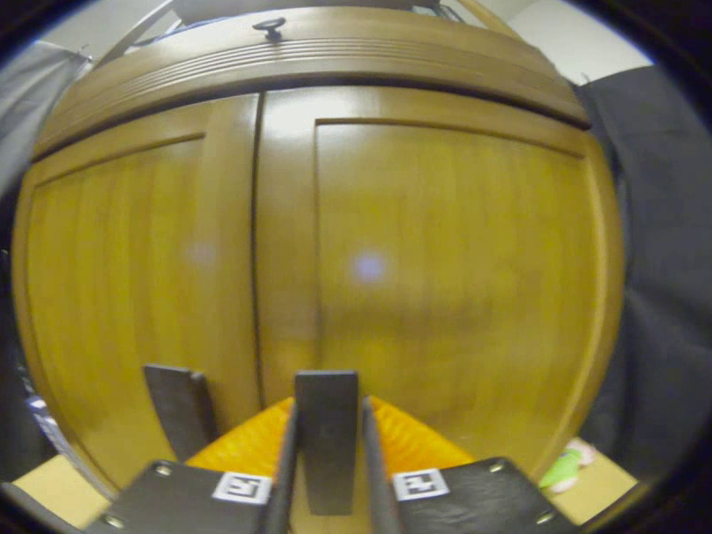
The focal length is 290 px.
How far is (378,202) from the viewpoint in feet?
0.508

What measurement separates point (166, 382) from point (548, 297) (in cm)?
25.1

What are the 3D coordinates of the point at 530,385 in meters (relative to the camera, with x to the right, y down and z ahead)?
(0.129, 0.094, 0.160)

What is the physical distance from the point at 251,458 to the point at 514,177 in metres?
0.226

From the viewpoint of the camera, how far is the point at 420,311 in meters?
0.152

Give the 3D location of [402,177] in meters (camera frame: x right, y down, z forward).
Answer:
(0.027, -0.059, 0.156)

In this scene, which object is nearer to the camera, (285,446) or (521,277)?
(285,446)

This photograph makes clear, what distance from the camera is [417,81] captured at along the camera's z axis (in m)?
0.156

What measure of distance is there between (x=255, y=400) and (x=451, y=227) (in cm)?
16.7

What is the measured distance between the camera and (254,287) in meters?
0.151

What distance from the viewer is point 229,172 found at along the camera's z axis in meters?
0.149

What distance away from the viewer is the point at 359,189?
15.4cm

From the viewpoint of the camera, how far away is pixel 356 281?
15.3 centimetres

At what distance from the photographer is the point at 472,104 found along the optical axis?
160 mm

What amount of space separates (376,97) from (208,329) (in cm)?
19.8

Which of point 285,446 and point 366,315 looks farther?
point 366,315

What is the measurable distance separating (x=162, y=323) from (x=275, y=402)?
9.0 cm

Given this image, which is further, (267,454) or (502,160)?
(502,160)

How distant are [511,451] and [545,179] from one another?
24.4 centimetres

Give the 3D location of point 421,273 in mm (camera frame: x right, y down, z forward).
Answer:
(37, 4, 155)

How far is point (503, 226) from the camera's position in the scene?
16.0 centimetres
